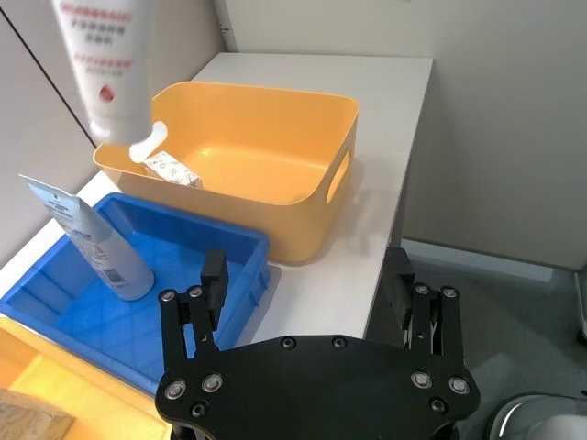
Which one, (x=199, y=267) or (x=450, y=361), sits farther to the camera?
(x=199, y=267)

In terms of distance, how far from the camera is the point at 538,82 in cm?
75.9

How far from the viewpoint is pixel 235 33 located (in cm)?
87.8

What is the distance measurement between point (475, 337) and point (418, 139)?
66.1cm

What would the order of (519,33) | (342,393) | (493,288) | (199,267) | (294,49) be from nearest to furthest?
(342,393) → (199,267) → (519,33) → (294,49) → (493,288)

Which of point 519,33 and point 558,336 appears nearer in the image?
point 519,33

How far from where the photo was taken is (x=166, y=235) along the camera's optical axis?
466 mm

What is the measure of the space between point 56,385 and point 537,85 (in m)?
0.980

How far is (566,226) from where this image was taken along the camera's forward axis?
1055 mm

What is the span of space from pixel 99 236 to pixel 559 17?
2.759 feet

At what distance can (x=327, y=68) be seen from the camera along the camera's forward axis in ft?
2.622

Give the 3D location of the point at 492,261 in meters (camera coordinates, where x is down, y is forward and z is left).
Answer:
(0.153, 1.325, -0.738)

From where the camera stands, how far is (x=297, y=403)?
10.6cm

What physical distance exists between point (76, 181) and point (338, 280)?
18.49 inches

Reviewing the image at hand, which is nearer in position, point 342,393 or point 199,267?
point 342,393

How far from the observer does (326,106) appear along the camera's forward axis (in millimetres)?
479

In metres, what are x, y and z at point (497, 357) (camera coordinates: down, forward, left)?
(0.417, 1.091, -0.626)

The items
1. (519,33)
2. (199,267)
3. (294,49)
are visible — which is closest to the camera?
(199,267)

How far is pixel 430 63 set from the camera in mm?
756

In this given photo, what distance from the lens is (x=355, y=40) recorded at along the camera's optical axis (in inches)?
31.54

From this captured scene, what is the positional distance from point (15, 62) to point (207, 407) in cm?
56.8

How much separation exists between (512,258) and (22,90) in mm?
1402

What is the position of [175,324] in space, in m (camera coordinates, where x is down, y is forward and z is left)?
(0.042, 0.144, 0.047)
